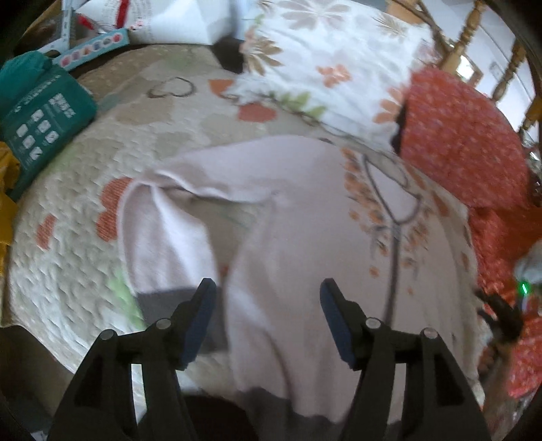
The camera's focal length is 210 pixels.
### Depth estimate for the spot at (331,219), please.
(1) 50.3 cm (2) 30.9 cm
2

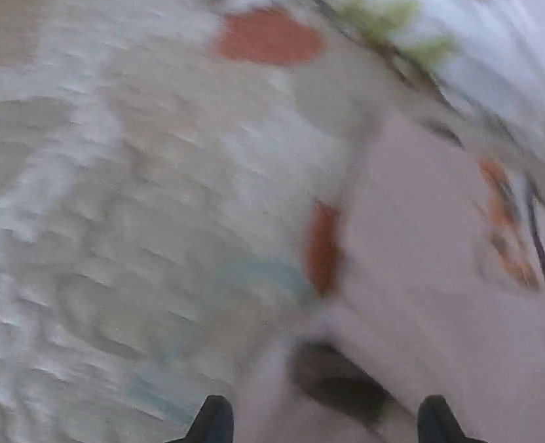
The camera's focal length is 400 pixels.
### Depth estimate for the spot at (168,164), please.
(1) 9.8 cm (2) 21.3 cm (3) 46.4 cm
2

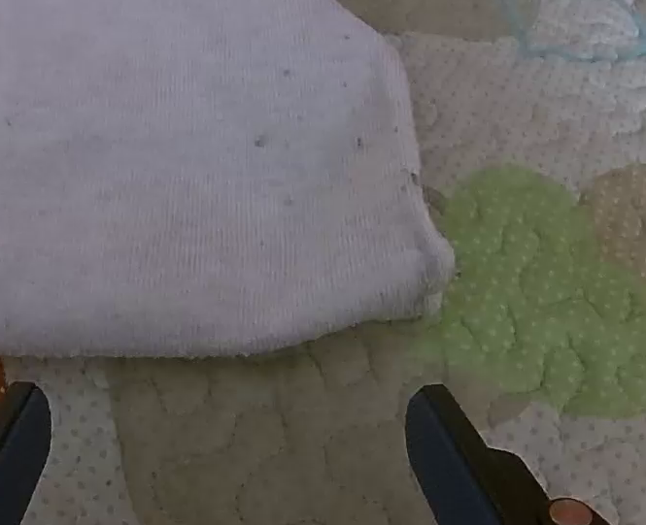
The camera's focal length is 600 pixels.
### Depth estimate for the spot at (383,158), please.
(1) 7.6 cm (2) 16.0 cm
2

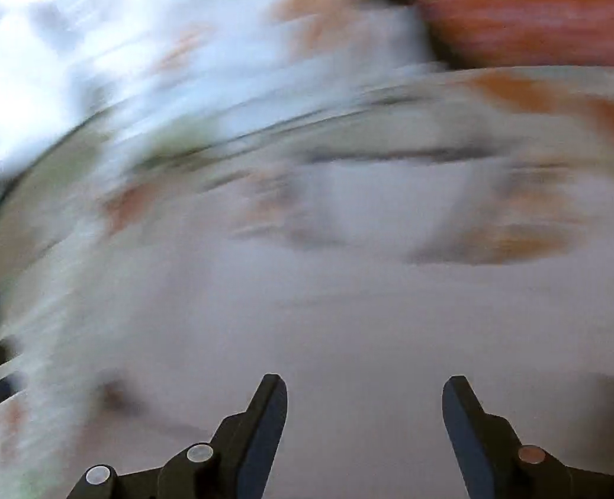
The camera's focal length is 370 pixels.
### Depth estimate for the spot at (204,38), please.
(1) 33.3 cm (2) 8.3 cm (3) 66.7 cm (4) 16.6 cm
1

